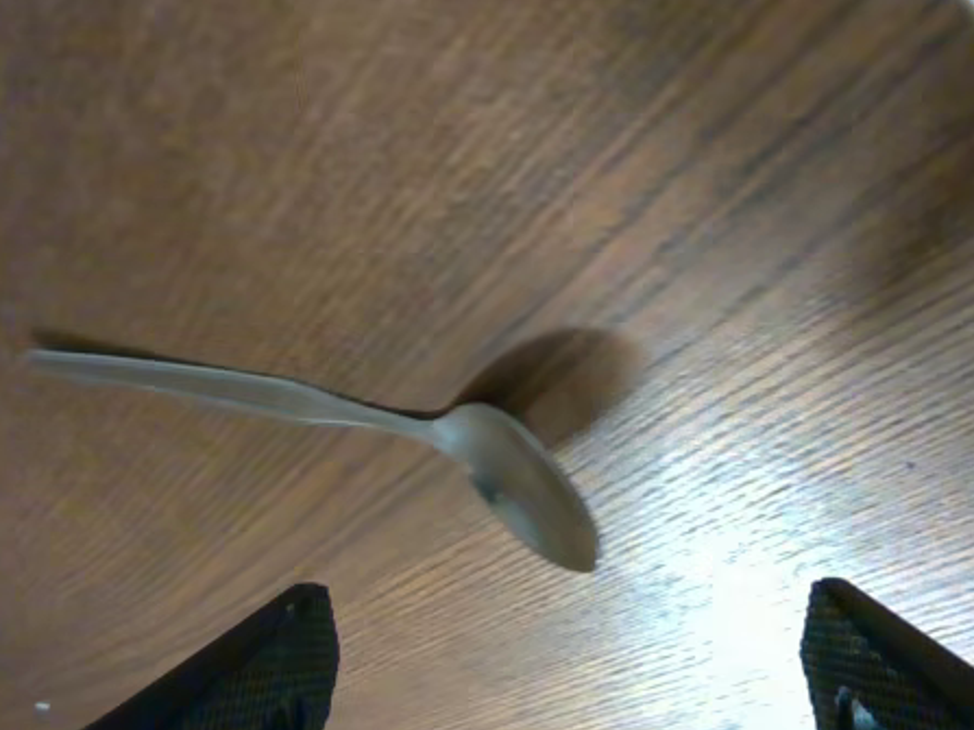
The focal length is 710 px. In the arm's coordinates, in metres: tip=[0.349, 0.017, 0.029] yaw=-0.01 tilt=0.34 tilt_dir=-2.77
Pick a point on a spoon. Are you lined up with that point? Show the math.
Spoon: at (521, 484)
Spot straight below the gripper: (640, 445)
Gap right in the picture ~ -0.019 m
Gap up in the picture ~ -0.007 m
Picture right, in the arm's axes = (cos(yaw), sin(yaw)) = (cos(-0.01), sin(-0.01)) = (1.000, -0.010)
Picture up, in the arm's axes = (-sin(yaw), cos(yaw)) = (0.010, 1.000)
Move = gap right * picture right + gap up * picture up = -0.019 * (1.000, -0.010) + (-0.007) * (0.010, 1.000) = (-0.019, -0.007) m
New position = tip + move = (0.349, 0.017) + (-0.019, -0.007) = (0.330, 0.010) m
Distance to move = sqrt((-0.019)**2 + (-0.007)**2) = 0.02025 m
Lined up (within 0.02 m)? 0.02025 >= 0.02, so no
